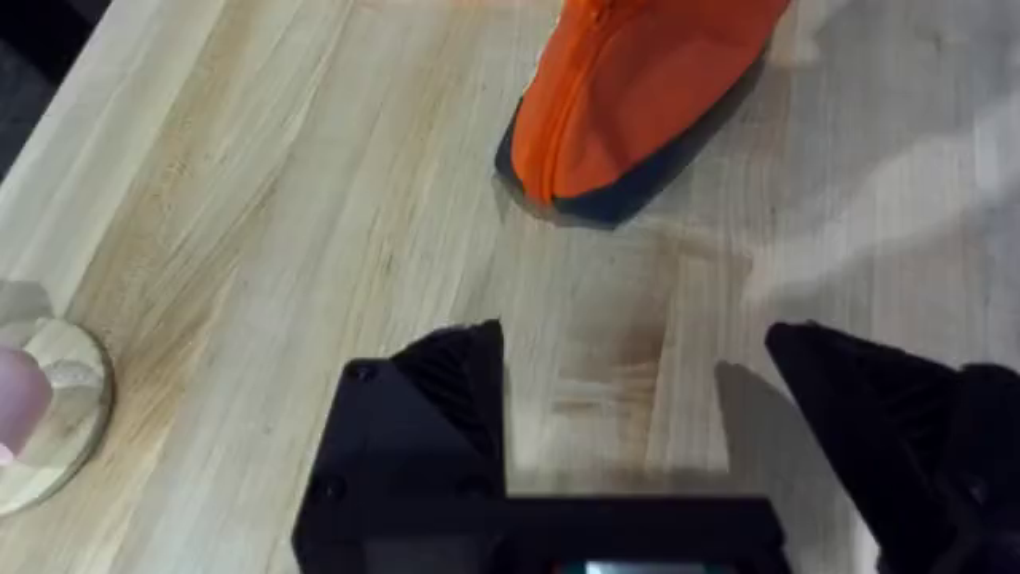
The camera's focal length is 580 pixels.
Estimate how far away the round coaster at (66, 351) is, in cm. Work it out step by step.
True size ≈ 8.9 cm
Opposite edges: (56, 319), (56, 490)
Size in the image = 490 - 319 = 171 px
Depth = focal length × true size / size in the image = 580 × 8.9 / 171 = 30.2 cm
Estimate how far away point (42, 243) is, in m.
0.340
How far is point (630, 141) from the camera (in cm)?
26.9
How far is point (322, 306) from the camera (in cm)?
30.5
